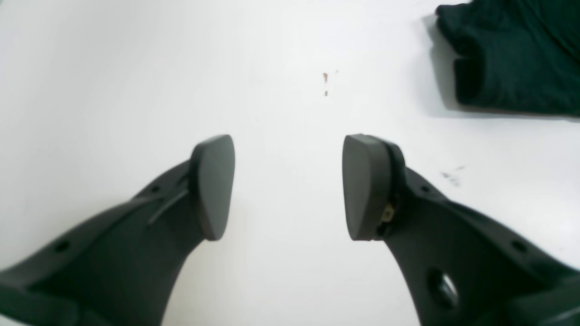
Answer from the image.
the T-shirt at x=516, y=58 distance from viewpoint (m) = 0.194
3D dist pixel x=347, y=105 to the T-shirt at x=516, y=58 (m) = 0.138
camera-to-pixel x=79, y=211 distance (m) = 0.199
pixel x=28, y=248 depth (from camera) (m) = 0.195
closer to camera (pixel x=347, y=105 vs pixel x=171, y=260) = pixel x=171, y=260
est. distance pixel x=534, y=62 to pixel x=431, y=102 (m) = 0.089
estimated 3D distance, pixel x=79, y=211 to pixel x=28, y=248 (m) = 0.050
